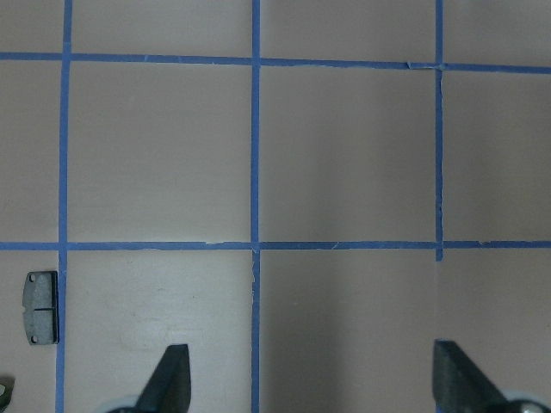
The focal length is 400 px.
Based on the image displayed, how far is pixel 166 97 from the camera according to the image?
0.51m

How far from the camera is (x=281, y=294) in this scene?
51.3 cm

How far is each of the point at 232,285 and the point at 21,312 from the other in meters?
0.26

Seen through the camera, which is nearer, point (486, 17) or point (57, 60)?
point (57, 60)

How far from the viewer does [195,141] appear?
1.678 feet

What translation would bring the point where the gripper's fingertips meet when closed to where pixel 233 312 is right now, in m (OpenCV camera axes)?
(-0.069, 0.076, 0.348)

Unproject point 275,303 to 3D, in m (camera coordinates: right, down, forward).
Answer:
(-0.002, 0.122, 0.512)

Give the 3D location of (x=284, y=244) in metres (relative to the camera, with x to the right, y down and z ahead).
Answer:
(0.009, 0.047, 0.516)

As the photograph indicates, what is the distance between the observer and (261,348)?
1.671ft

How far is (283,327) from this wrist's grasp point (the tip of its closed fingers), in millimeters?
364

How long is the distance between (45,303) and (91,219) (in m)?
0.12

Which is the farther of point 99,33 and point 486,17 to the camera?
point 486,17

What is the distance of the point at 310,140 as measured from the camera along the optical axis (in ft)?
1.71

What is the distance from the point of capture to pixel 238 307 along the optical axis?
1.670 feet

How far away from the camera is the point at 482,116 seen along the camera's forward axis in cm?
53.7

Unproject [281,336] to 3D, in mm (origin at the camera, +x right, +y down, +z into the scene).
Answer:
(4, 165, 511)

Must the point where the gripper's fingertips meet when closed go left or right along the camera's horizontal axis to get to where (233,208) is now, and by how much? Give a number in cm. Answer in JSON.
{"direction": "left", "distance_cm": 6.9}

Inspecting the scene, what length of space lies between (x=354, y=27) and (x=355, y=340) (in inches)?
16.21

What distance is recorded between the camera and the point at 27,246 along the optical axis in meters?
0.49

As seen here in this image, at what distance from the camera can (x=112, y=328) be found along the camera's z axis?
0.50 metres

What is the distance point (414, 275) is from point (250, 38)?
37.7cm

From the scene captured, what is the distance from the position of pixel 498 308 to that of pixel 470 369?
0.48m

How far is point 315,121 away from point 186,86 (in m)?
0.17

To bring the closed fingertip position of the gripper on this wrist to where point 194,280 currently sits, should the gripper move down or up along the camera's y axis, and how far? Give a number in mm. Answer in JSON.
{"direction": "down", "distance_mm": 35}
